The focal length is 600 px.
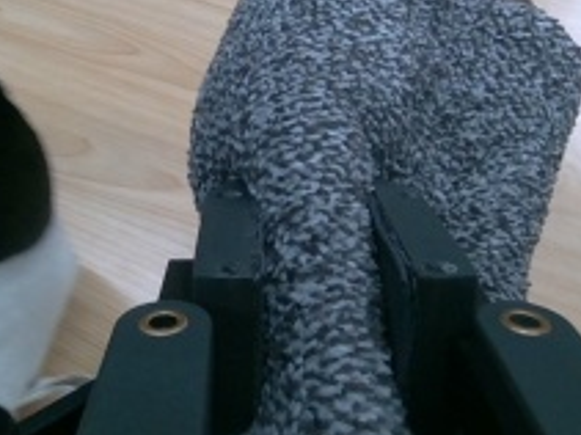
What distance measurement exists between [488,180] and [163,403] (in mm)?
91

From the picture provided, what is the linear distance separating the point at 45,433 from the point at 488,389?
0.158 ft

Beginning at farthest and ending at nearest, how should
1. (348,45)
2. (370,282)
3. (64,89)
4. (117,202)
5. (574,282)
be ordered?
(64,89)
(117,202)
(574,282)
(348,45)
(370,282)

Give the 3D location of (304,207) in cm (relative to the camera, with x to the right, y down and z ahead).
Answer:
(0.2, -0.2, 9.1)

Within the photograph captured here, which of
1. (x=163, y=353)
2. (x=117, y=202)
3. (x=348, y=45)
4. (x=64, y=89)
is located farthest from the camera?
(x=64, y=89)

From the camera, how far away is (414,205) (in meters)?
0.09

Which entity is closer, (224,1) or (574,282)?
(574,282)

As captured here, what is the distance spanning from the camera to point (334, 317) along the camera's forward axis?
0.272 feet

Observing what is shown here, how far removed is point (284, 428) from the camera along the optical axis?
0.253ft

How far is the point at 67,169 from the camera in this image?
0.26 m

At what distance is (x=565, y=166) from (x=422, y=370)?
202 mm

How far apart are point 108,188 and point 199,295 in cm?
19.4

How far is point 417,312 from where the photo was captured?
0.08 metres

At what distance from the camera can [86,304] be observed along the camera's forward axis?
227 mm

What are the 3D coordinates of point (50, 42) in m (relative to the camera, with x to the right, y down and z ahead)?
(-0.130, -0.095, 0.313)

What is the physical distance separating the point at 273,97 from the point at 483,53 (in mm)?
56

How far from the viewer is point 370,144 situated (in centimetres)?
10.8

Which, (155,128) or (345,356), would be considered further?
(155,128)

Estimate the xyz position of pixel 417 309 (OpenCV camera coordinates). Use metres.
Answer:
(0.016, 0.012, 0.077)

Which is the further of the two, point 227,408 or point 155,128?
point 155,128

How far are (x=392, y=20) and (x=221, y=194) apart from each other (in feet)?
0.17

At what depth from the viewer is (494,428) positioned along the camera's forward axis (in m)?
0.07

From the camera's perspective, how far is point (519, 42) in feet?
0.45
